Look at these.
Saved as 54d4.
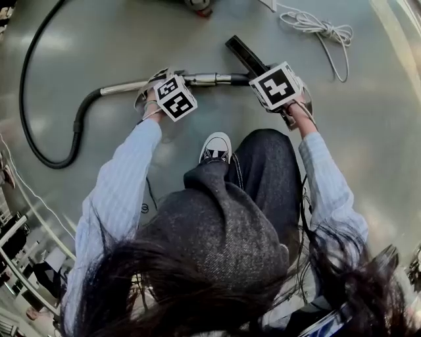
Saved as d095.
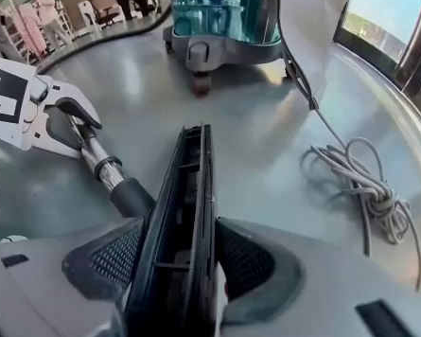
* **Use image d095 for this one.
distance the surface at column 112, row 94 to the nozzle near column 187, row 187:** 356 millimetres
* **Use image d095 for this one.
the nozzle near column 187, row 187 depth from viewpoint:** 126 millimetres
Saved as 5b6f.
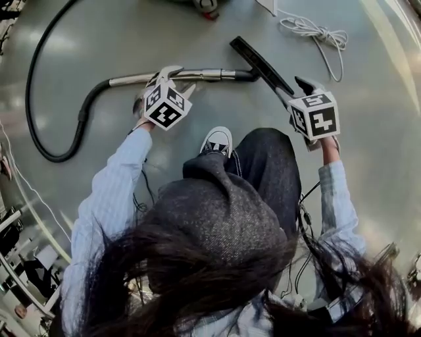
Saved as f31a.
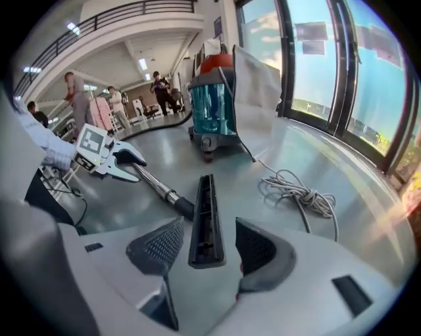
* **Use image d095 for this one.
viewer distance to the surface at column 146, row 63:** 373 millimetres
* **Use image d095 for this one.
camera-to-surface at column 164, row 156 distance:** 216 millimetres
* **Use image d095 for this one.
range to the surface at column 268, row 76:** 343 millimetres
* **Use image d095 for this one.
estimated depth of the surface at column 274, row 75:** 352 millimetres
